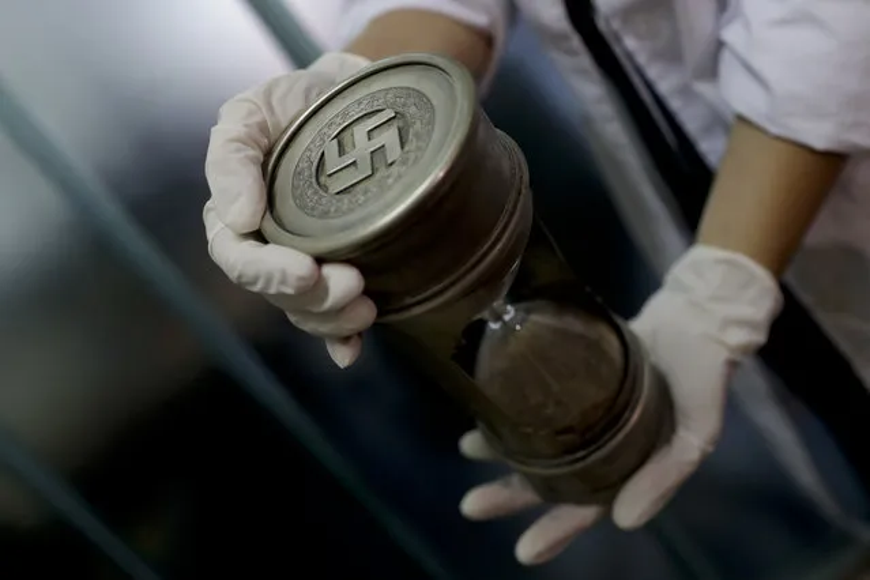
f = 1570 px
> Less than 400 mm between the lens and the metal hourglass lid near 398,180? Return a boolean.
false
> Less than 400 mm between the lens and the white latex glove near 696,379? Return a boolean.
false
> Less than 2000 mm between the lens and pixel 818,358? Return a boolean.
true
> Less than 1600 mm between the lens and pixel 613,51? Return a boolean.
true
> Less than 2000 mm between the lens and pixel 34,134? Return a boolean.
true
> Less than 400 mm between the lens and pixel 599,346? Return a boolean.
false
